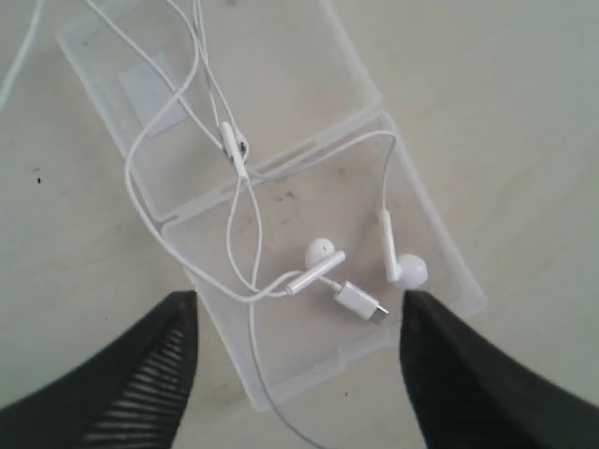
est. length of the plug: 2.5 centimeters
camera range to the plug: 21.0 centimeters
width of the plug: 1.1 centimeters
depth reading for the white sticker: 21.2 centimeters
